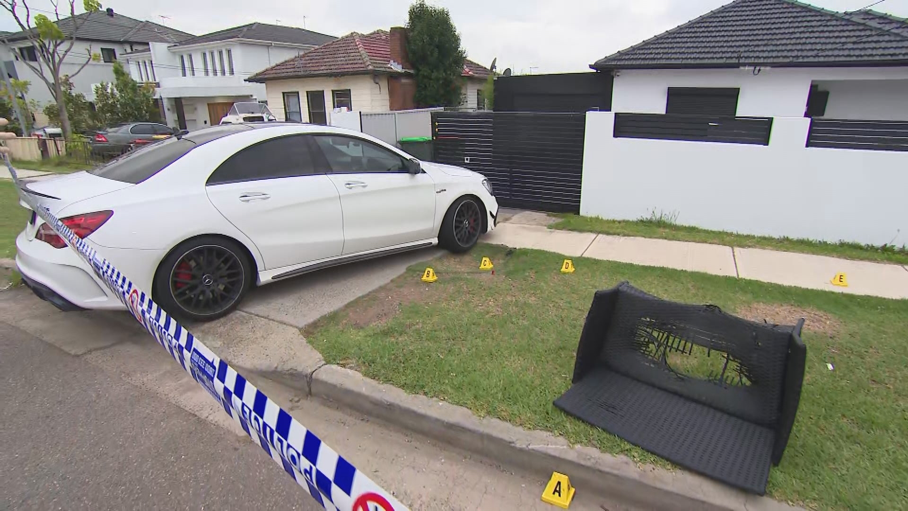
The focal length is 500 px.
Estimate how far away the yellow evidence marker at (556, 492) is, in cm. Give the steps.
Edges: (565, 474), (553, 505)
True size across the view ≈ 16.8 cm
Size in pixels = √((565 − 553)² + (505 − 474)²) = 33 px
Distance from the camera = focal length × true size ÷ size in pixels = 500 × 16.8 ÷ 33 = 254.5 cm
